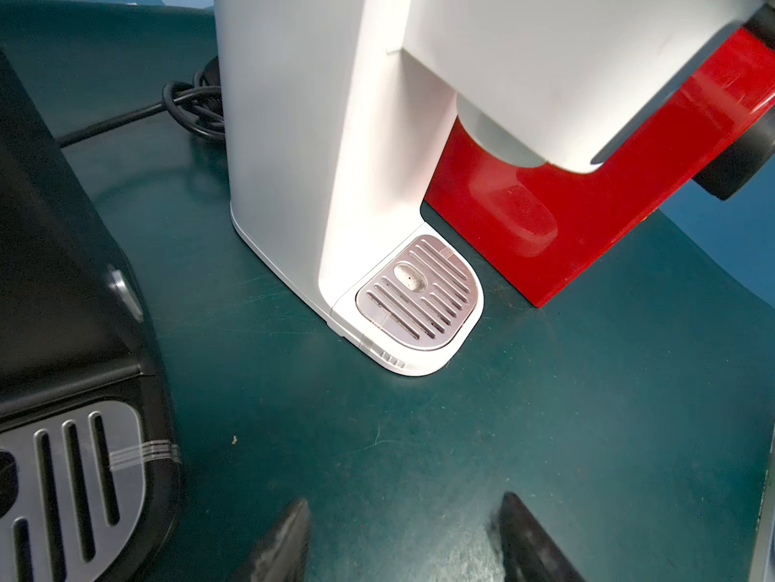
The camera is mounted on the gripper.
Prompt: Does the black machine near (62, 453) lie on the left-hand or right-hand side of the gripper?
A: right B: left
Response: B

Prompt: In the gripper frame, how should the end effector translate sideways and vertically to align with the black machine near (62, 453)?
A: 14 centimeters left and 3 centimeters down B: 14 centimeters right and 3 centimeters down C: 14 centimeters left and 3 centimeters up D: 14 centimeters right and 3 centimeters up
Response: A

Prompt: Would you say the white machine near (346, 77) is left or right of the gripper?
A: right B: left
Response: B

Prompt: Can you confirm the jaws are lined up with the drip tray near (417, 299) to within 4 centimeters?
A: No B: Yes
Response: B

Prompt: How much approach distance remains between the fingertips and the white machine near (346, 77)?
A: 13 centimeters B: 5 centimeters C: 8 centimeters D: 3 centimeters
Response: C

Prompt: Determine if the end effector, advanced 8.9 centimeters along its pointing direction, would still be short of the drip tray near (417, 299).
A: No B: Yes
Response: B

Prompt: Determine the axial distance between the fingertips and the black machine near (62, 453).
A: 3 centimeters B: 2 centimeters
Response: A

